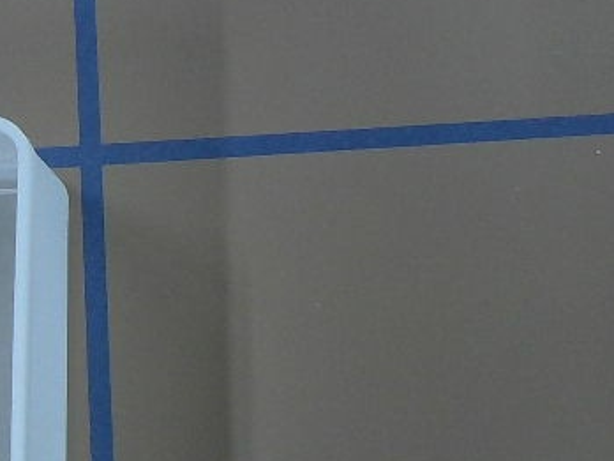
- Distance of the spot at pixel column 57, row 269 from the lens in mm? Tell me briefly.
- Depth: 343mm.
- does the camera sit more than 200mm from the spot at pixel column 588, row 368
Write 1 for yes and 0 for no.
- 1
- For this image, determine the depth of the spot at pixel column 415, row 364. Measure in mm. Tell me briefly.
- Maybe 382mm.
